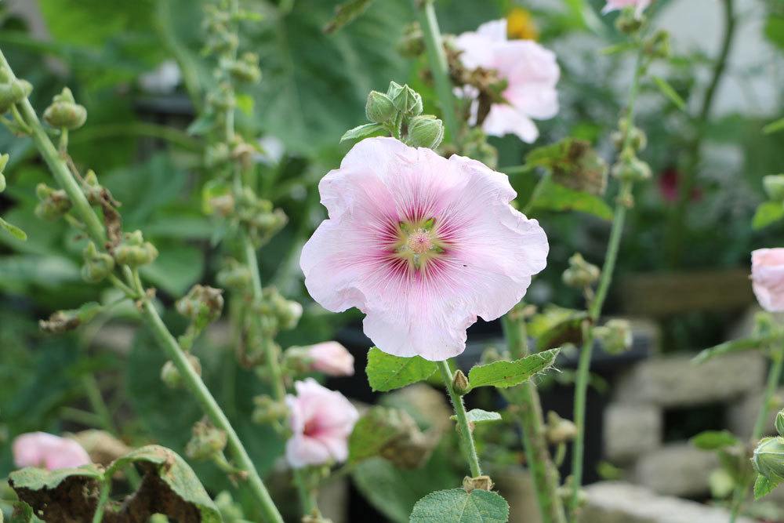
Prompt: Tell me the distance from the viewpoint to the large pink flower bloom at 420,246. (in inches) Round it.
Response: Around 22 inches.

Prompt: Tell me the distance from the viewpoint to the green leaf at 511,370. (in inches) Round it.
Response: Around 21 inches.

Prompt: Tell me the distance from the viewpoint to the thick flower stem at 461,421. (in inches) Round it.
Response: Around 21 inches.

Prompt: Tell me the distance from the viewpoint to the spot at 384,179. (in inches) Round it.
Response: Around 21 inches.

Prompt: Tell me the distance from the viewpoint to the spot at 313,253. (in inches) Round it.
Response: Around 21 inches.

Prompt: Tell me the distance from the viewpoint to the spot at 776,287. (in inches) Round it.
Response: Around 24 inches.

